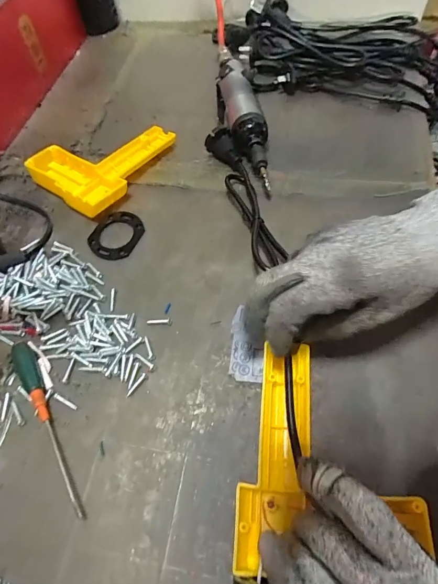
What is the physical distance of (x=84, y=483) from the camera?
0.887 ft

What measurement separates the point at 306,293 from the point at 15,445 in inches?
9.76

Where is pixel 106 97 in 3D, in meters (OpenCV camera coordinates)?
(-0.159, -0.276, 0.532)

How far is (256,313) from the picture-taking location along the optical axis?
0.261m

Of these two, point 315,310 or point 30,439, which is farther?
point 30,439

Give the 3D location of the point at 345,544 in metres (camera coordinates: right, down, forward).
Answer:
(0.063, 0.125, 0.187)

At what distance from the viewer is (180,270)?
0.365 metres

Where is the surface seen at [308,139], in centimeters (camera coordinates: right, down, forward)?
(11.1, -18.9, 46.5)

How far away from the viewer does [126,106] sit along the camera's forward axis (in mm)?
512

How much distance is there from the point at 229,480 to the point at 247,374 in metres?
0.079

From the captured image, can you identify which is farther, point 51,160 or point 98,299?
point 51,160

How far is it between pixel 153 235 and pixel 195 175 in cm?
9.7

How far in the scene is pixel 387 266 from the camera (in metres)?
0.227

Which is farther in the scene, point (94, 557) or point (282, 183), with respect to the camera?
point (282, 183)

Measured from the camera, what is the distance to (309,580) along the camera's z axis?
18.7 cm

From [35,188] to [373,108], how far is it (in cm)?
41.9

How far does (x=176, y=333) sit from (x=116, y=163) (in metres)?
0.216

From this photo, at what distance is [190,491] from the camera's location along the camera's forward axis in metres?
0.266

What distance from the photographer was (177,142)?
0.465 metres

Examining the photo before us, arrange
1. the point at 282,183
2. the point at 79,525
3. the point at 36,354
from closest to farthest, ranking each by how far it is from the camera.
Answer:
1. the point at 79,525
2. the point at 36,354
3. the point at 282,183

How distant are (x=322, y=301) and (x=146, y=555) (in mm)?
201

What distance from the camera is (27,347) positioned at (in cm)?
32.1

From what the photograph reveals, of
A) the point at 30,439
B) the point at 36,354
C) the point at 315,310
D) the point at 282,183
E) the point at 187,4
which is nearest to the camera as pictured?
the point at 315,310
